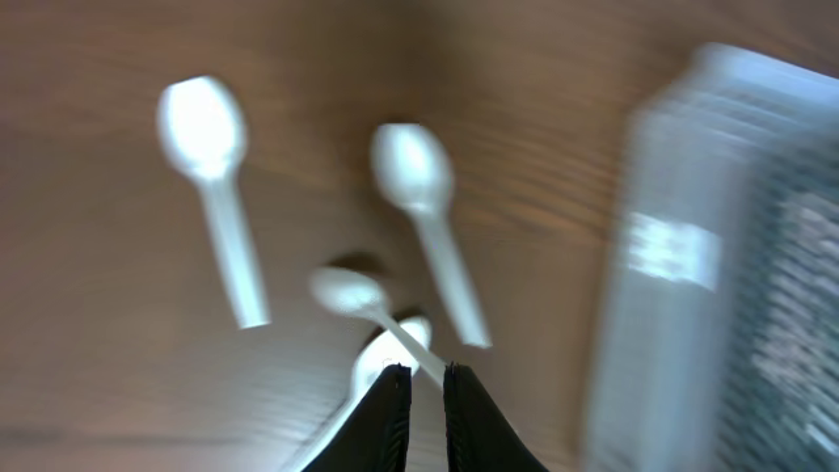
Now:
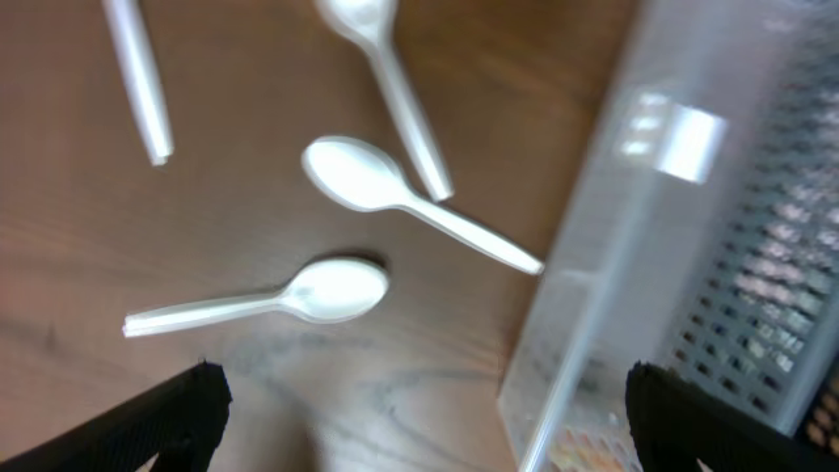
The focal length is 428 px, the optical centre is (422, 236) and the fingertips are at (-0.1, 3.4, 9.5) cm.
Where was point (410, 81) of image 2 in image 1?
[458, 247]
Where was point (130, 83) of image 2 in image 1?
[223, 264]
